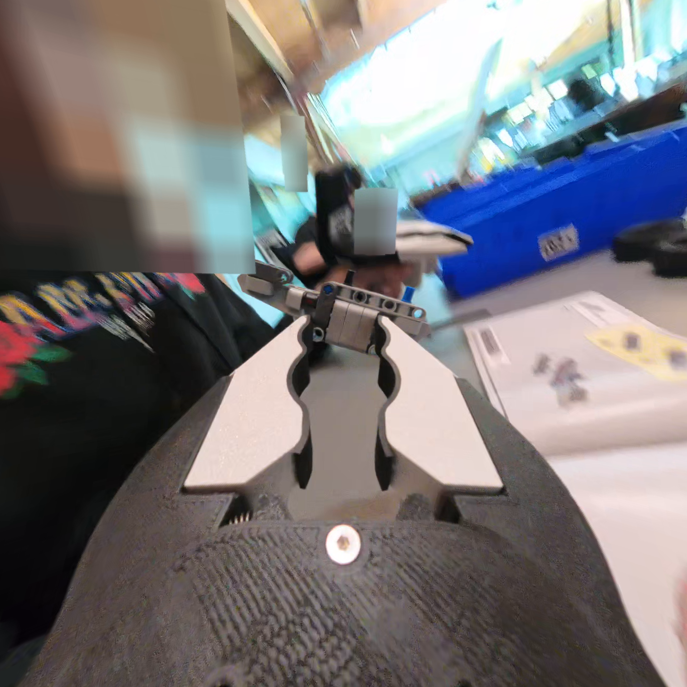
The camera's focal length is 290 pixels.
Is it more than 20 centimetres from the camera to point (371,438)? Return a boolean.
True

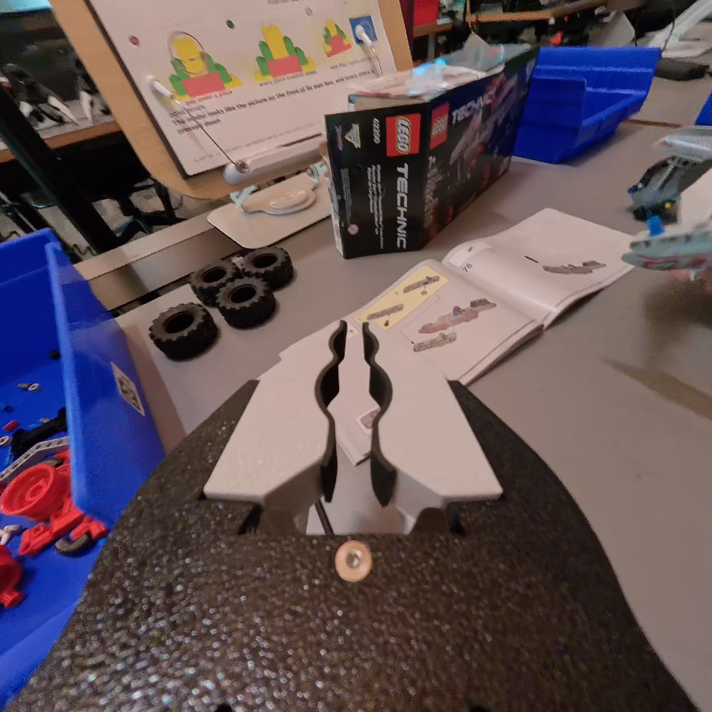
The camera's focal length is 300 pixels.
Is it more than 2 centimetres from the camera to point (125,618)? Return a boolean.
True

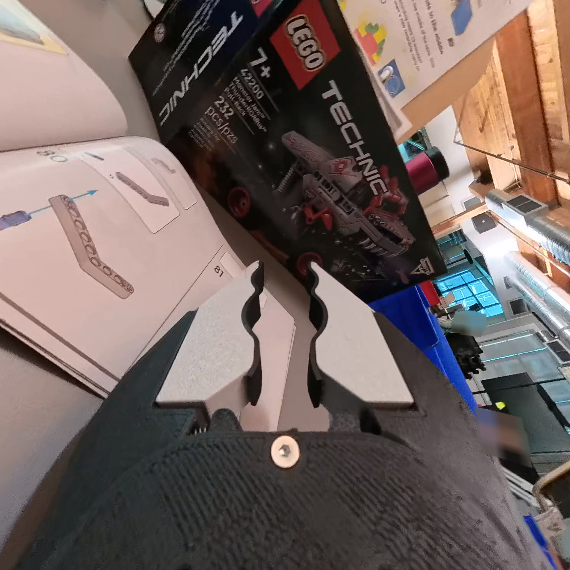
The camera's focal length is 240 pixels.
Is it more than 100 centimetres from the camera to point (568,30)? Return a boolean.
True

